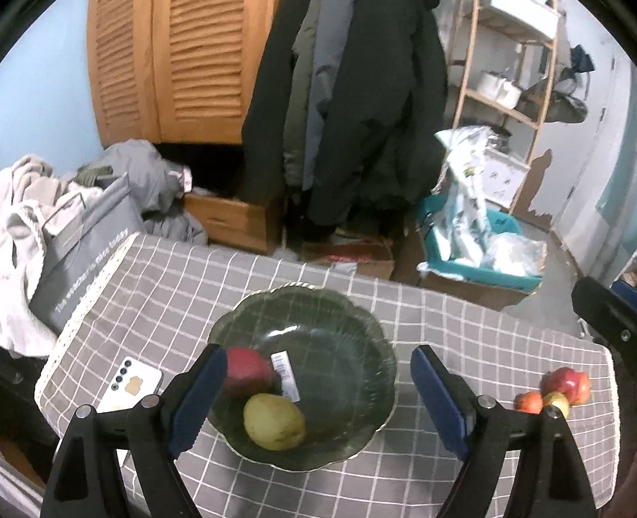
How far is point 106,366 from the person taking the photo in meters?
0.276

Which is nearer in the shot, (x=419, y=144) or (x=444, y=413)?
(x=444, y=413)

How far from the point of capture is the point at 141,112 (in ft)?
2.027

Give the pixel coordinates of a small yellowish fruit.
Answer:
[557, 401]

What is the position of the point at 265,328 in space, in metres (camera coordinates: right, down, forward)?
(-0.076, 0.100, 0.364)

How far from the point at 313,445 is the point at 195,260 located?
34.5 centimetres

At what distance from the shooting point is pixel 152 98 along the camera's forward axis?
0.583m

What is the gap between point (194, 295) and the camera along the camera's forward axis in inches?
15.52

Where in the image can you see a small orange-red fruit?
(528,402)

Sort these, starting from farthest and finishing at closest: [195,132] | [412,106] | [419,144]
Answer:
[195,132] > [419,144] > [412,106]

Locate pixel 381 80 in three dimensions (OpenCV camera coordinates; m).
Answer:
(0.124, -0.357, 0.425)

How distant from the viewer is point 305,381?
32.0 cm

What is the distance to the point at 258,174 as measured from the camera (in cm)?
61.4

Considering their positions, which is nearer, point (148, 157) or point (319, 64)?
point (319, 64)

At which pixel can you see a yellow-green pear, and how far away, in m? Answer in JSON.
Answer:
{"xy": [274, 421], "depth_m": 0.223}

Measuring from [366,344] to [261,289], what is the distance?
7.26 inches

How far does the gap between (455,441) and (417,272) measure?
23.33 inches

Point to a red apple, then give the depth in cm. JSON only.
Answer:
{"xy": [246, 371], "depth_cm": 26.4}

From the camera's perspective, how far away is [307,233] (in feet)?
2.834

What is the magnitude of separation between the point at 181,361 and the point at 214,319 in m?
0.085

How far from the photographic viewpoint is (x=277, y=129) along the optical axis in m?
0.541
